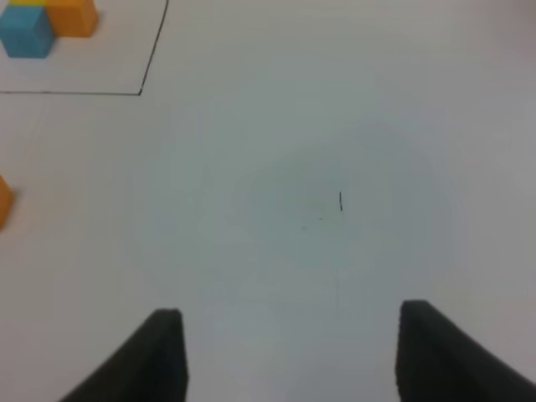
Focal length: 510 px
The side of the gripper that the orange cube at (x=4, y=201) is on is the left.
The approach depth from the fingertips to the orange cube at (x=4, y=201) is about 30.4 cm.
